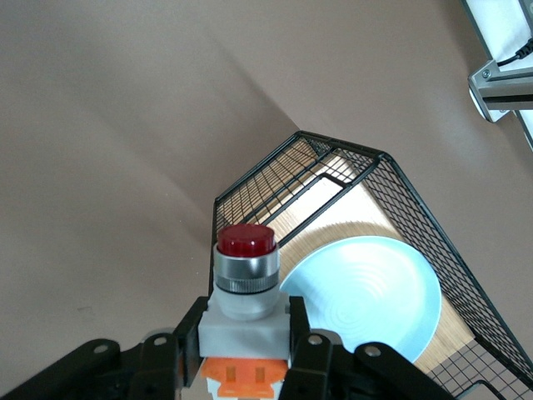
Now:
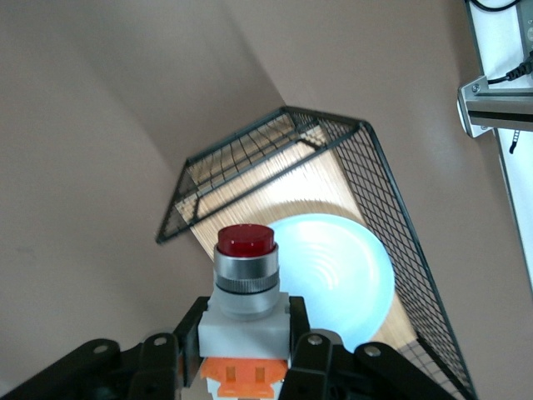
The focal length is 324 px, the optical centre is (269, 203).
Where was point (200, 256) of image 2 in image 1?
hidden
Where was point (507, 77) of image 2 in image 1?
[517, 56]
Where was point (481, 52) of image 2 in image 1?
[485, 36]
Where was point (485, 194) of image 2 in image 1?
[517, 175]
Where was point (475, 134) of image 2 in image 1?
[494, 119]
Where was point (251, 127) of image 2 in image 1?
[270, 157]
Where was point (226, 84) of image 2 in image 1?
[240, 122]
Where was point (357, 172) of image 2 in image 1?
[384, 191]
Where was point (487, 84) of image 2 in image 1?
[497, 67]
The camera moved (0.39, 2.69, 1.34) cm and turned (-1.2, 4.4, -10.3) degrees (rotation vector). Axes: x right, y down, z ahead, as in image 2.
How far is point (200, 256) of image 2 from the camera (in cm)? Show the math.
Match in image 1: hidden, so can't triangulate
Depth by eye ≈ 48.4 cm
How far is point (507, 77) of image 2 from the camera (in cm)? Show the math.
Match in image 1: (517, 56)
Lens distortion: small
Corrected for the turn = (517, 56) rotated by (1.2, -4.4, 10.3) degrees = (503, 99)
Parallax in y = 99 − 77 = 22 px
Pixels from centre = 99 − 203 = -104 px
Depth = (focal length × move down − pixels from centre × move ahead) ÷ parallax = (324 × 2.69 − (-104) × 1.34) ÷ 22 = (871.56 − (-139.36)) ÷ 22 = 1010.92 ÷ 22 = 46.0 cm
